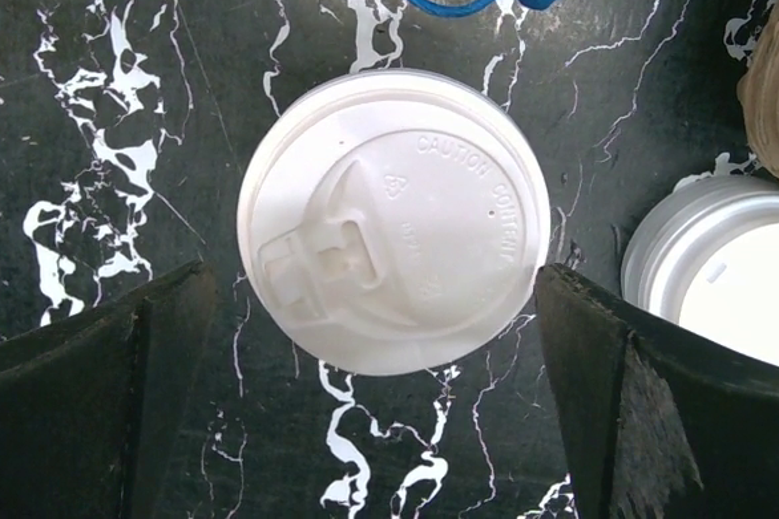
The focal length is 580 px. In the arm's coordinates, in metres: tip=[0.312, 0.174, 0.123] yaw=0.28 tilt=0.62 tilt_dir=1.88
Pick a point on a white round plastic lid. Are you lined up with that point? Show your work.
White round plastic lid: at (774, 292)
Going straight down, the gripper lands at: (372, 264)
Error right in the image ≈ 0.158 m
Error up in the image ≈ -0.036 m
Image right, in the arm's axes = (cos(yaw), sin(yaw)) = (cos(0.28), sin(0.28)) = (0.961, 0.276)
Image up, in the arm's axes = (-sin(yaw), cos(yaw)) = (-0.276, 0.961)
Move = error right * image right + error up * image up = 0.158 * (0.961, 0.276) + (-0.036) * (-0.276, 0.961) = (0.162, 0.009) m
Target = tip + move = (0.312, 0.174) + (0.162, 0.009) = (0.474, 0.183) m
Distance to move = sqrt(0.162^2 + 0.009^2) = 0.162 m
Lined up (within 0.02 m)? 0.162 >= 0.02, so no
